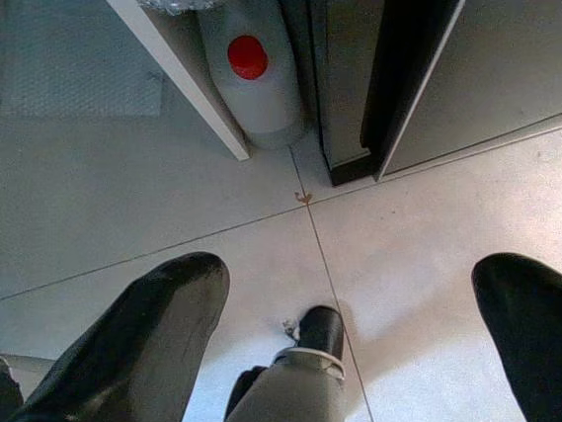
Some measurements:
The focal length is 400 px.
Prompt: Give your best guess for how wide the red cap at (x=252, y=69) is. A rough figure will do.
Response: About 4 cm, judging by the image.

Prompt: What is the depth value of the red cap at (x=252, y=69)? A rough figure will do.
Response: Roughly 46 cm from the viewpoint.

